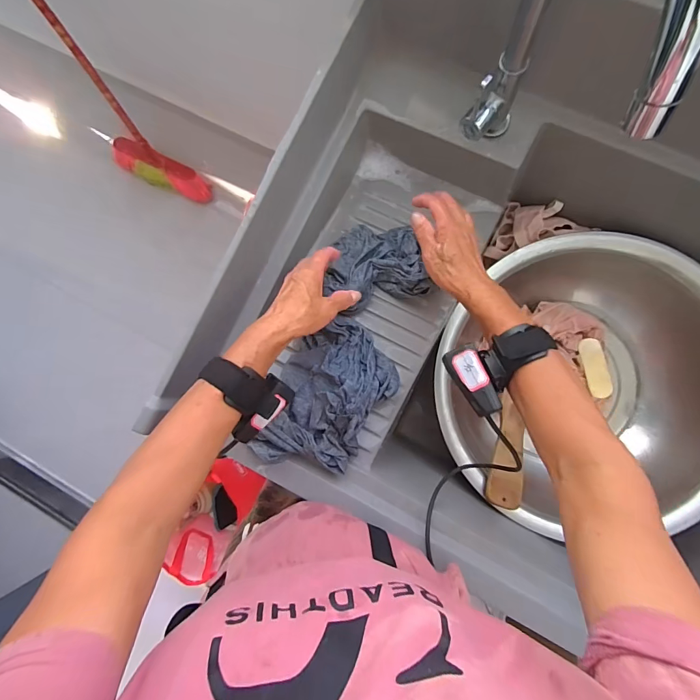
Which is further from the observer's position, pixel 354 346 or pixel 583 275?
pixel 583 275

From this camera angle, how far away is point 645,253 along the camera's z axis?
0.538 m

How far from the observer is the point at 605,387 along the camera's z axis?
57.8 centimetres

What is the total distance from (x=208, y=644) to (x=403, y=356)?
1.113ft

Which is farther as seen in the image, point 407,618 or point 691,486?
point 691,486

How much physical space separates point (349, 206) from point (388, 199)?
0.056m

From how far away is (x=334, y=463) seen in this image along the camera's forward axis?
0.445 meters

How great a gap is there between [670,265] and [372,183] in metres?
0.433

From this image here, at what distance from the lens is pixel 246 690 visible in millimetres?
202

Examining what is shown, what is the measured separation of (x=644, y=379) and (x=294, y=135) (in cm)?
63.8

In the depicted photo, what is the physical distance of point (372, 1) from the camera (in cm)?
43.3

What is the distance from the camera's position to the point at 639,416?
2.020 ft

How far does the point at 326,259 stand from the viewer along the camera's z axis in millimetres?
415

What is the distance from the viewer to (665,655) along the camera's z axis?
183 mm

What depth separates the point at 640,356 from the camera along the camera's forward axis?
61.8 cm

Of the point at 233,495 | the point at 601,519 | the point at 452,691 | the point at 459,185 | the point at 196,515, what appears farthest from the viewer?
the point at 196,515

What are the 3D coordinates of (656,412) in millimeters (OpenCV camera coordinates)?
(480, 99, 600)

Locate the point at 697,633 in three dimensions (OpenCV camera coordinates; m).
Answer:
(0.178, 0.145, 0.196)

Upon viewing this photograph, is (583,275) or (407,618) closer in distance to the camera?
(407,618)

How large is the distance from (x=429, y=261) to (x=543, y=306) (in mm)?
309

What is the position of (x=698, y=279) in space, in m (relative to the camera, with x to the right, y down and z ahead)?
(0.484, -0.097, 0.531)

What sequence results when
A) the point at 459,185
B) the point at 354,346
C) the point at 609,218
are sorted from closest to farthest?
the point at 354,346 < the point at 459,185 < the point at 609,218

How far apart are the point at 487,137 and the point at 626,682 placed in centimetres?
50.2
